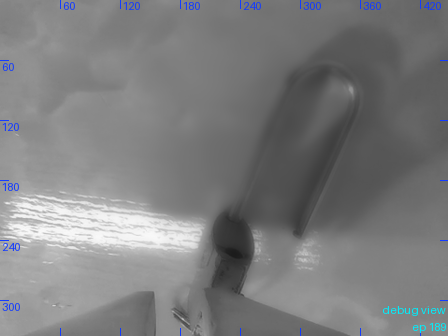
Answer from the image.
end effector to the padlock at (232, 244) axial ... 0.017 m
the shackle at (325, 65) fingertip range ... 0.078 m
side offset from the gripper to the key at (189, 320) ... 0.005 m right
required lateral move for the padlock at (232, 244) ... right
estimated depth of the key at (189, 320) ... 0.133 m
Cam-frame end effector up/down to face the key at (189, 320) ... down
